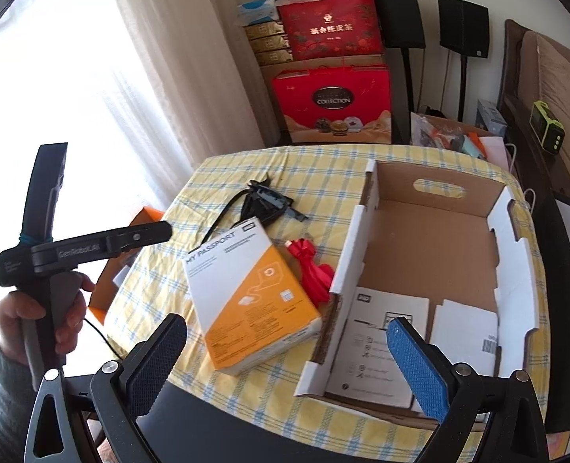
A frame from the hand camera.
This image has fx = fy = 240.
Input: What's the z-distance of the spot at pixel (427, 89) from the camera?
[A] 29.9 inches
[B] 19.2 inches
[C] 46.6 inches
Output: A
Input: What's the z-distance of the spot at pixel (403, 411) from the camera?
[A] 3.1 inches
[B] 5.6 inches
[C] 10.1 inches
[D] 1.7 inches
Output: B
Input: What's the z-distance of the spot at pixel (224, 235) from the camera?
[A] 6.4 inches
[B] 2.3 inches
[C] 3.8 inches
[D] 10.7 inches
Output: D
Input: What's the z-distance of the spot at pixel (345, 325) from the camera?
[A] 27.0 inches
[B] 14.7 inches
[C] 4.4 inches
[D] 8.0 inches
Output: D
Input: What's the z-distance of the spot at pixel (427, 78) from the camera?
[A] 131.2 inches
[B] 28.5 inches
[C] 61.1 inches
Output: B
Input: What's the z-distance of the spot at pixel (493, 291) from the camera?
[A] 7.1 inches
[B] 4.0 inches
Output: A
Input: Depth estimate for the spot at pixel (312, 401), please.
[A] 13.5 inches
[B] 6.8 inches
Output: B
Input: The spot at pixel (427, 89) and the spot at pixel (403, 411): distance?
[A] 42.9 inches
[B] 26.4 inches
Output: A
